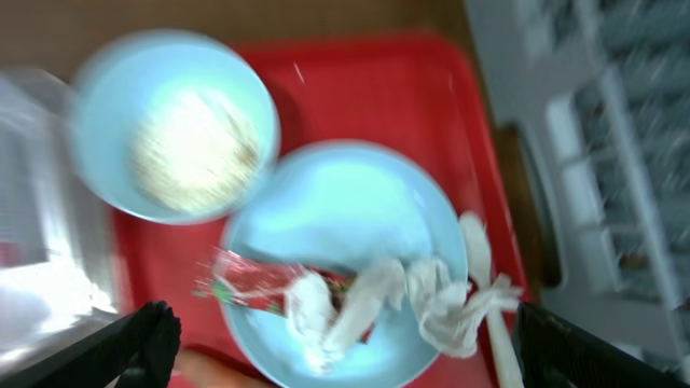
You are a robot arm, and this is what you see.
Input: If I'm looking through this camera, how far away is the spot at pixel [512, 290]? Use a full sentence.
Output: The distance between the lens and the spot at pixel [512, 290] is 286 mm.
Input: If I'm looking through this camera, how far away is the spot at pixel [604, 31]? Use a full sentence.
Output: The distance between the lens and the spot at pixel [604, 31] is 234 mm.
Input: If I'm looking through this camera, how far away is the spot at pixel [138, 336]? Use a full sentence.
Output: The distance between the lens and the spot at pixel [138, 336] is 78 mm.
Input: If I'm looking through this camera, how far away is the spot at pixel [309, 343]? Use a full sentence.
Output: The distance between the lens and the spot at pixel [309, 343] is 246 mm.
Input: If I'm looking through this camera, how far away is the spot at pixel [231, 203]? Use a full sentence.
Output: The distance between the lens and the spot at pixel [231, 203] is 236 mm.
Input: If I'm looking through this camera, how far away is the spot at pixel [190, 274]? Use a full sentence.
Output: The distance between the lens and the spot at pixel [190, 274] is 250 mm.
